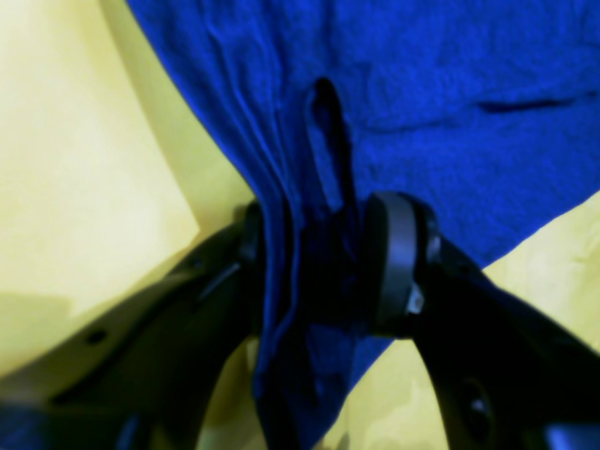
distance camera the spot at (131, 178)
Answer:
4.0 inches
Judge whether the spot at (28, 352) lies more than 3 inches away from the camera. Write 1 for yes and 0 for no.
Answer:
1
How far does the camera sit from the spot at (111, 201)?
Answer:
3.9 inches
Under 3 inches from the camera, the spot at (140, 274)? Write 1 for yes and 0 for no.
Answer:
0
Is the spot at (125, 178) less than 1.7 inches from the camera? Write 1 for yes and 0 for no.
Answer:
0
